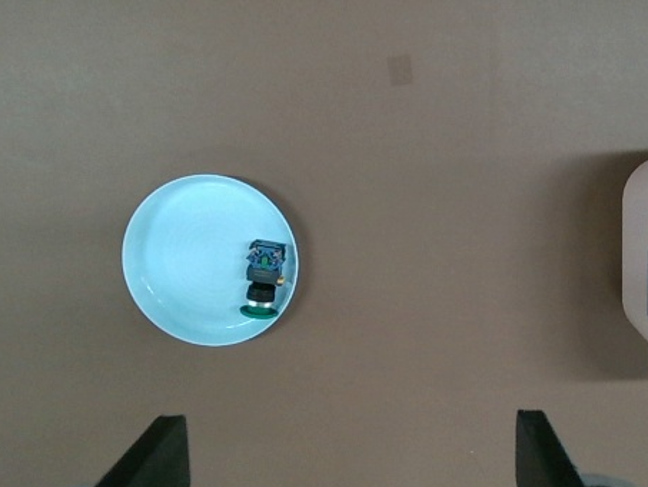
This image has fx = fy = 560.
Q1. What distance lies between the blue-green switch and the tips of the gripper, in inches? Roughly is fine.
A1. 17 inches away.

